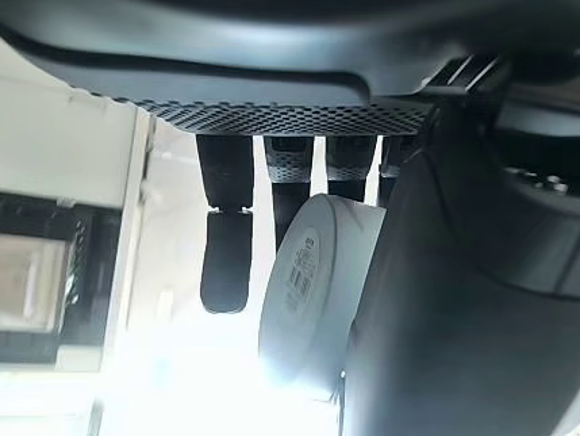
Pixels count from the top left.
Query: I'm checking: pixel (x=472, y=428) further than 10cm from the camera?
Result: nope
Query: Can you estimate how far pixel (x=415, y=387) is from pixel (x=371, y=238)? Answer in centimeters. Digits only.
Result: 4.9
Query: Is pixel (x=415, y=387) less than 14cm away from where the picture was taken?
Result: yep
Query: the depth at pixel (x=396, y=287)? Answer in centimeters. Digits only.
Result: 6.2
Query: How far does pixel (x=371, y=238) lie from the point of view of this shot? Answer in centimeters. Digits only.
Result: 10.6
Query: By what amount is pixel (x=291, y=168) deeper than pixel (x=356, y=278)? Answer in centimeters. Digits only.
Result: 5.1
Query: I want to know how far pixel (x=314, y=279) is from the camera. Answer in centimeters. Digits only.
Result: 11.1
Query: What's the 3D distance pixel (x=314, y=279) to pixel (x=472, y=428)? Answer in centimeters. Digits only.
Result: 5.6
